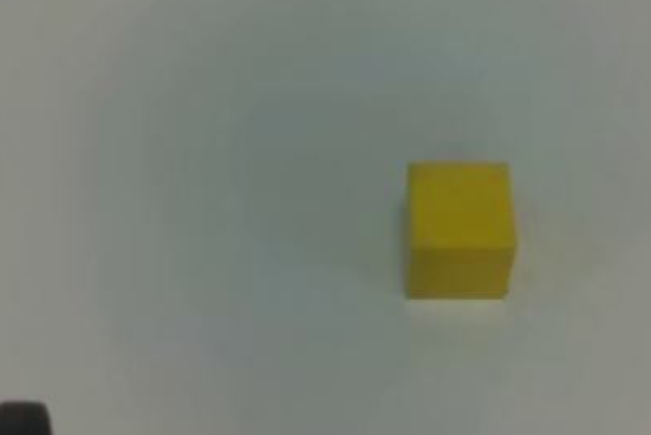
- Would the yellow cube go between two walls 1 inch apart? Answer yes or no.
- No.
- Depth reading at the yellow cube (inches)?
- 14 inches.
